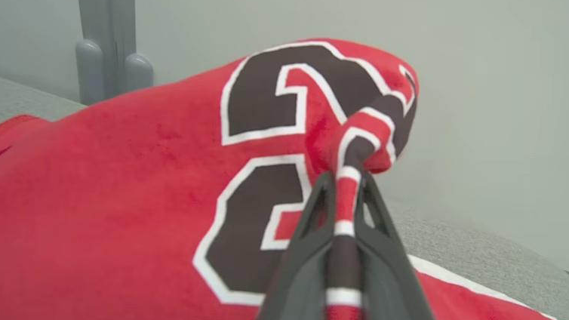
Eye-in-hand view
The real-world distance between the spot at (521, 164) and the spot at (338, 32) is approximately 367mm.
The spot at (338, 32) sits 475mm from the camera.
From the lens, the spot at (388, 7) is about 442mm away.
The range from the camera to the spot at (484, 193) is 612mm.
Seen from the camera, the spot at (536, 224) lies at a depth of 641mm.
